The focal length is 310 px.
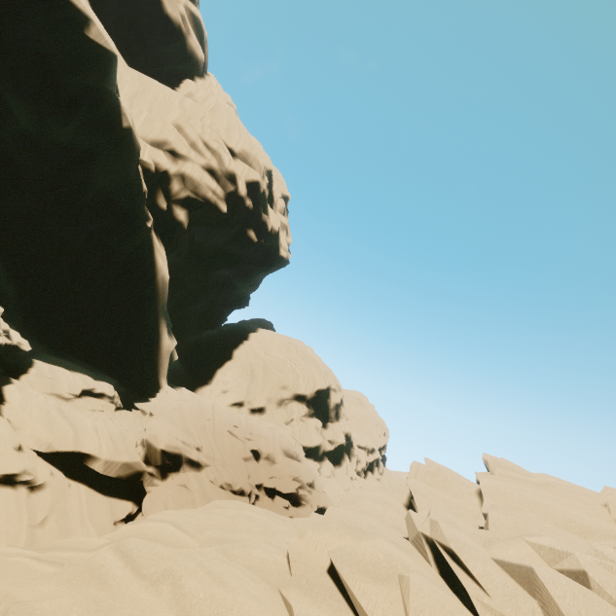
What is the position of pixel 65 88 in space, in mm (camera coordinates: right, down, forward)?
(-11323, -10262, 14537)

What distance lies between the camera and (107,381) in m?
16.5

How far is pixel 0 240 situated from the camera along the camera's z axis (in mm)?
14681

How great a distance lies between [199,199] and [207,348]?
14.2m

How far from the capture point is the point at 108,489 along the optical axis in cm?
1169

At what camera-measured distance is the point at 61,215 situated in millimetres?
16209

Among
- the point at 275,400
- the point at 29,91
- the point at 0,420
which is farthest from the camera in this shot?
the point at 275,400

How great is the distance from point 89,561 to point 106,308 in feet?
59.8

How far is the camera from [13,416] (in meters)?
10.2

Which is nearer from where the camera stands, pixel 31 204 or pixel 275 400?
pixel 31 204

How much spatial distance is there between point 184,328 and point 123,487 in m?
20.9

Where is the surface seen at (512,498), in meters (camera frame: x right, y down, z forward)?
(3.65, 3.41, 5.56)

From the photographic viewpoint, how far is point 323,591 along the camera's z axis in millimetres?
3507

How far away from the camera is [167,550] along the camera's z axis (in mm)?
3876

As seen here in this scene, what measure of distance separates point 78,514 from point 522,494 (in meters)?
12.4

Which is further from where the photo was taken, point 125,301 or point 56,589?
point 125,301

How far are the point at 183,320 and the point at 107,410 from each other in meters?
17.1

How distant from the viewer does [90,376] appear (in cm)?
1554

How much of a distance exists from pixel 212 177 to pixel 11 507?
25287 millimetres

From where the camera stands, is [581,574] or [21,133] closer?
[581,574]

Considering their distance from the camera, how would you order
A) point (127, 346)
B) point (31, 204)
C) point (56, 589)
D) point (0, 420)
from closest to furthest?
point (56, 589) → point (0, 420) → point (31, 204) → point (127, 346)

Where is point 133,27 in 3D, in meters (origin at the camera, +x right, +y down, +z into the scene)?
(-16.75, -26.90, 29.89)

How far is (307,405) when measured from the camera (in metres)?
31.4
